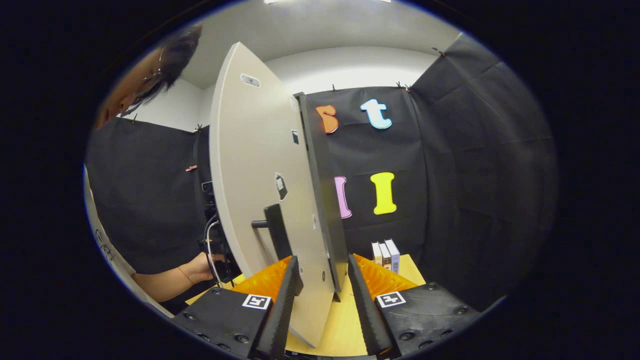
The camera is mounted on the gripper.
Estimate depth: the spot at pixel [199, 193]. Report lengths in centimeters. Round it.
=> Close to 103cm.
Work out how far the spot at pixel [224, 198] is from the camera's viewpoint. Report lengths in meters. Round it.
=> It's 0.13m away.
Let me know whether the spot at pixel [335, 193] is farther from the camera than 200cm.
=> no
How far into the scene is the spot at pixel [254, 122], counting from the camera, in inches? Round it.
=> Close to 8in.
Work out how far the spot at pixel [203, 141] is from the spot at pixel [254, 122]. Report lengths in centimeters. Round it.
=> 133cm or so.
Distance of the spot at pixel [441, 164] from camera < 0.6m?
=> no
